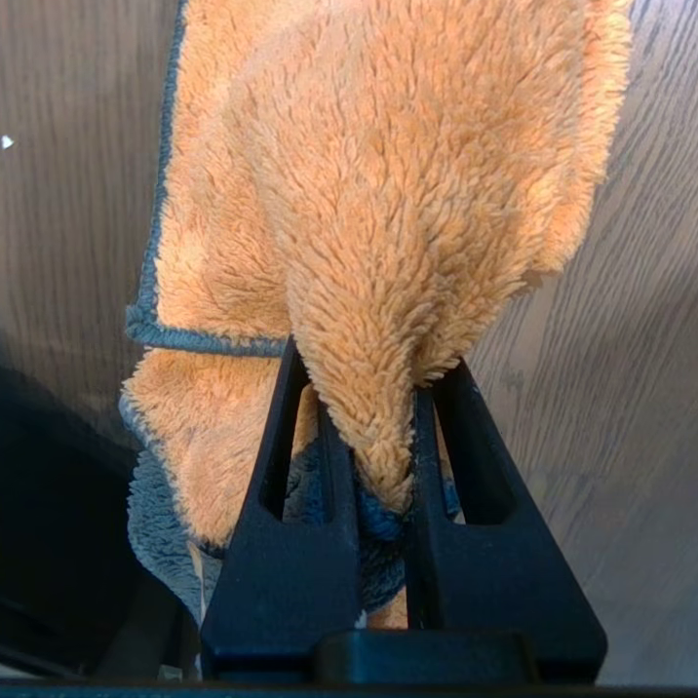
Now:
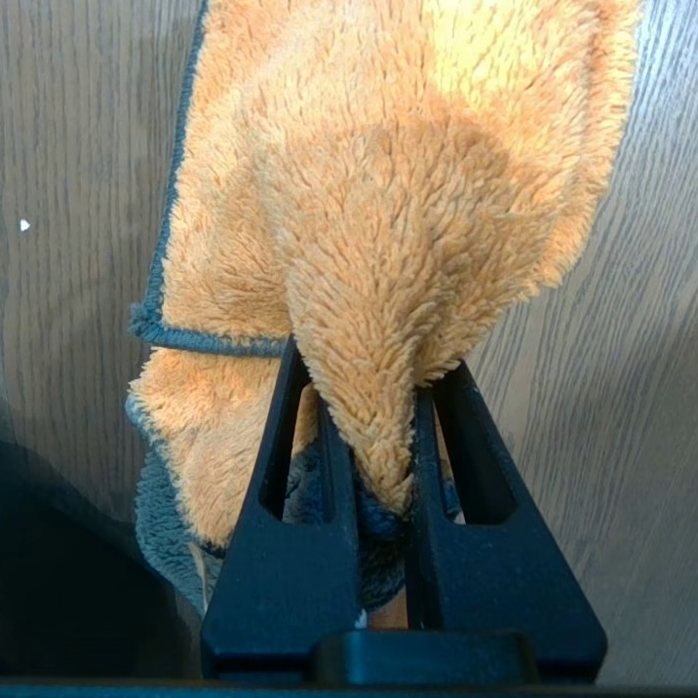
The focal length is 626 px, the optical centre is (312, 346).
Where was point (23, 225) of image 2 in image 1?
[6, 142]
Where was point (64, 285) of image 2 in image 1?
[54, 207]
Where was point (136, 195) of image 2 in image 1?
[127, 110]
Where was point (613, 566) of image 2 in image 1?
[613, 500]
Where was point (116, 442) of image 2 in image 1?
[115, 369]
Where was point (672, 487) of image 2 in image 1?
[681, 428]
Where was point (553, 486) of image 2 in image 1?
[560, 424]
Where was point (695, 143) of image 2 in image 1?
out of view
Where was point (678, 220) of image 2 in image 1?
out of view
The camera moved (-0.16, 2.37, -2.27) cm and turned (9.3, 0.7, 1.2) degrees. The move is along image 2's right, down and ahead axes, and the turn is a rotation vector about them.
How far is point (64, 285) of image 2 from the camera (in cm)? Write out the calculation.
Match in image 1: (54, 207)
Lens distortion: small
Without the rotation = (54, 207) rotated by (-9.3, -0.7, -1.2) degrees = (49, 316)
Shift in y = 316 - 285 = 31 px
Pixels from centre = 316 - 346 = -30 px
Depth = (focal length * move down - pixels from centre * move ahead) / shift = (626 * 2.37 - (-30) * (-2.27)) / 31 = (1483.62 - 68.1) / 31 = 1415.52 / 31 = 45.7 cm
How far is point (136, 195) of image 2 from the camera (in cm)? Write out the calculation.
Match in image 1: (127, 110)
Lens distortion: small
Without the rotation = (127, 110) rotated by (-9.3, -0.7, -1.2) degrees = (124, 223)
Shift in y = 223 - 195 = 28 px
Pixels from centre = 223 - 346 = -123 px
Depth = (focal length * move down - pixels from centre * move ahead) / shift = (626 * 2.37 - (-123) * (-2.27)) / 28 = (1483.62 - 279.21) / 28 = 1204.41 / 28 = 43.0 cm
